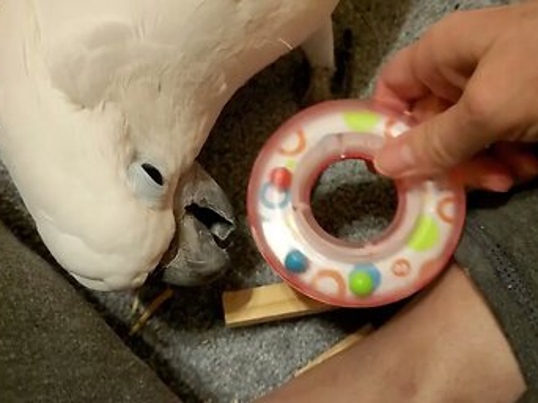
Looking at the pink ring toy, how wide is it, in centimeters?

9.3

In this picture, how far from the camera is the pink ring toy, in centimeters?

65.0

